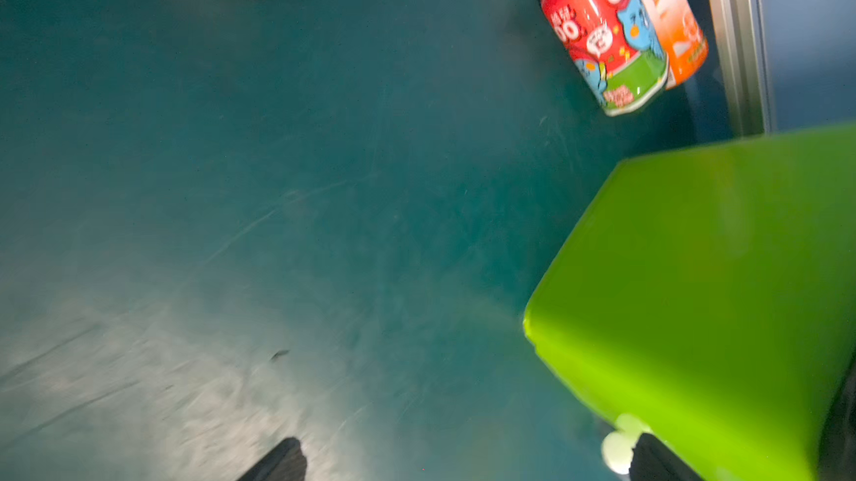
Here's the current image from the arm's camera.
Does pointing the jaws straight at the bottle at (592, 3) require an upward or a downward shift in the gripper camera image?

up

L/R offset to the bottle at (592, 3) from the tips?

0.096 meters right

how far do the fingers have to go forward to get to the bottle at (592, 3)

0.233 meters

